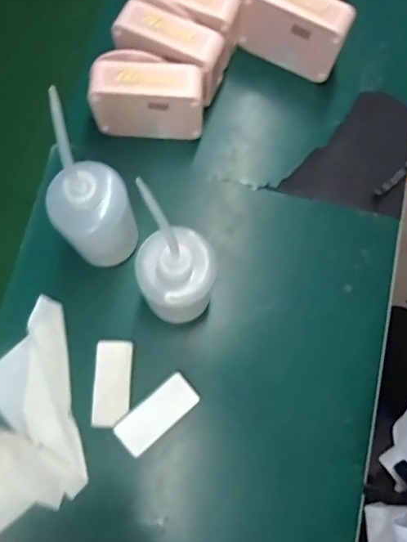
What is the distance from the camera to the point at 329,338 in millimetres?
583

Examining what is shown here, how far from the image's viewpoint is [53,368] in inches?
22.37

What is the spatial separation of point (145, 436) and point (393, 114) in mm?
488

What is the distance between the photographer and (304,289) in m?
0.60

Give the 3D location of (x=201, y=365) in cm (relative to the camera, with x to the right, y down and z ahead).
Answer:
(-0.2, 10.8, 57.7)

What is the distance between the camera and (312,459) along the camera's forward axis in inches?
22.43

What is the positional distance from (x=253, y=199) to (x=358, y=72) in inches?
8.85

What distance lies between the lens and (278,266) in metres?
0.60

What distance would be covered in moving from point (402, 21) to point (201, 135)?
648 millimetres

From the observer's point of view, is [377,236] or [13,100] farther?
[13,100]

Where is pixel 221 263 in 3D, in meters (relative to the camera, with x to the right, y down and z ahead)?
(0.021, -0.009, 0.597)

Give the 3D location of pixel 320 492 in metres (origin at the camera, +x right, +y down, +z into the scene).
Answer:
(0.130, 0.245, 0.567)

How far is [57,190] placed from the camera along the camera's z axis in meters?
0.44

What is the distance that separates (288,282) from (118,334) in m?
0.21

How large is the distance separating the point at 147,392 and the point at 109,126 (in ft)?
1.05

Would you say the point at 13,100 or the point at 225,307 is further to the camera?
the point at 13,100

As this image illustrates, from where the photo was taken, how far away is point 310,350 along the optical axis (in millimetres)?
579

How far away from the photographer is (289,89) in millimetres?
655

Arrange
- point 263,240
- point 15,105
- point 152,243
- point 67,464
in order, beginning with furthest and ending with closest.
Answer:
1. point 15,105
2. point 263,240
3. point 67,464
4. point 152,243

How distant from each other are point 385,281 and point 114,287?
321mm

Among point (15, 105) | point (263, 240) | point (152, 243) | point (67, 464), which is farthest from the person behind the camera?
point (15, 105)

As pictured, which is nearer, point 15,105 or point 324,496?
point 324,496

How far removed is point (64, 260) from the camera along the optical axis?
0.58 metres
